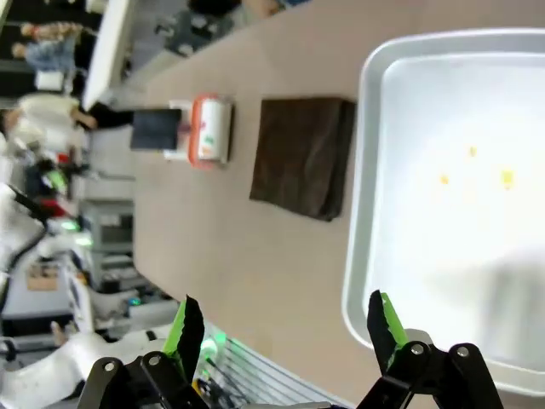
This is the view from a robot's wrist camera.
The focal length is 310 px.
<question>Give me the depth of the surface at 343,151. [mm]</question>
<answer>379 millimeters</answer>
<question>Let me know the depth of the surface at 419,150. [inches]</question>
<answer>12.2 inches</answer>
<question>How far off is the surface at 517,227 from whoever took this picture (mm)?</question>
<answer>236 millimeters</answer>
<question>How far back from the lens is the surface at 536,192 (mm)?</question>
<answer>220 millimeters</answer>
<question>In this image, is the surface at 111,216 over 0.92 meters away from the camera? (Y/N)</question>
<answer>Y</answer>
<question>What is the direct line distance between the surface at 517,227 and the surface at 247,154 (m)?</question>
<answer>0.413 meters</answer>
